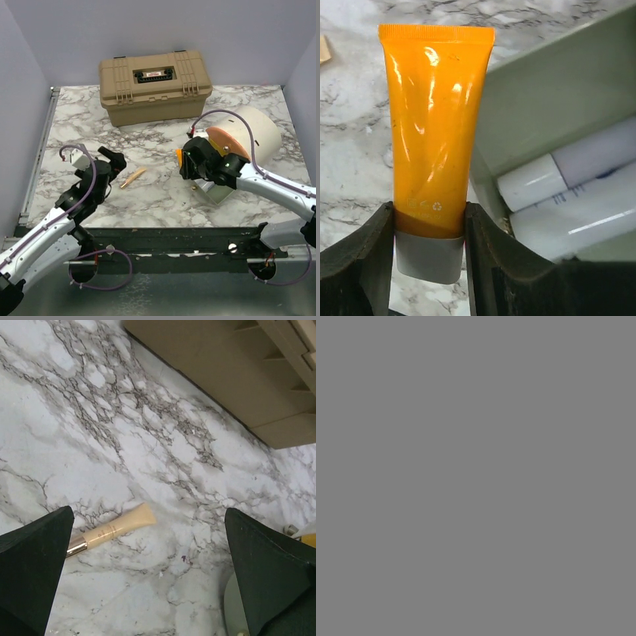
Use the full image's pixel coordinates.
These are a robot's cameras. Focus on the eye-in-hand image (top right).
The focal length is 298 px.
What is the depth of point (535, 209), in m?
0.22
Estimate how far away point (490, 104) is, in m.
0.26
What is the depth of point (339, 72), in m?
0.28
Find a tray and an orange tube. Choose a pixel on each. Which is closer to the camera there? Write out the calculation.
Tray: at (566, 95), depth ≈ 24.7 cm
Orange tube: at (433, 125), depth ≈ 11.6 cm
Depths: 11.6 < 24.7
Closer to the camera: orange tube
